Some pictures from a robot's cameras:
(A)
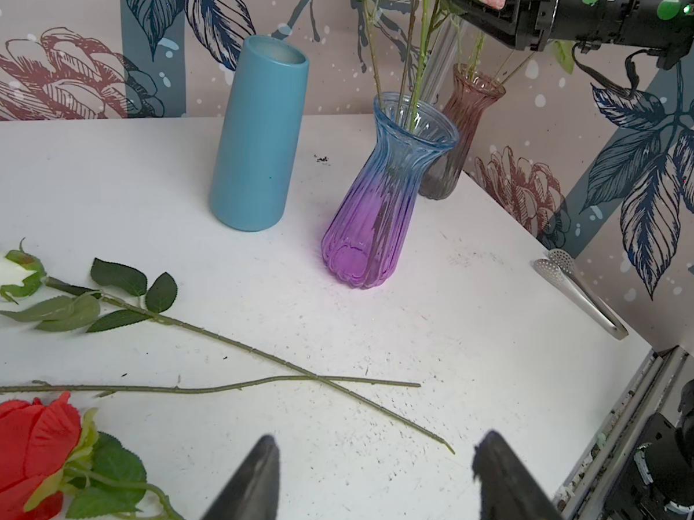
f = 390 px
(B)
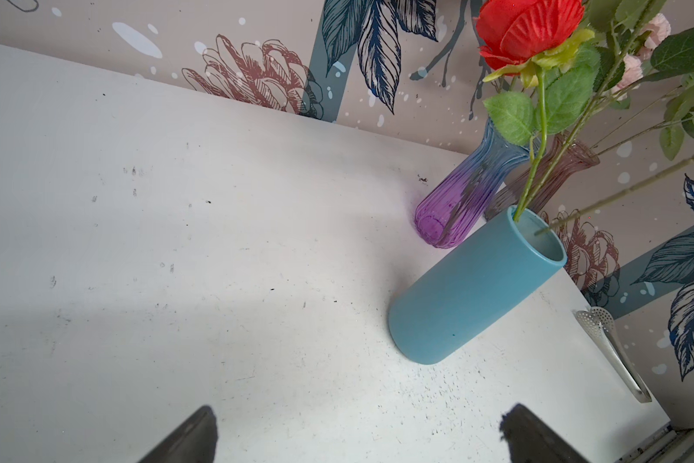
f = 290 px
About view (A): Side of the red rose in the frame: left.
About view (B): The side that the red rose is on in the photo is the right.
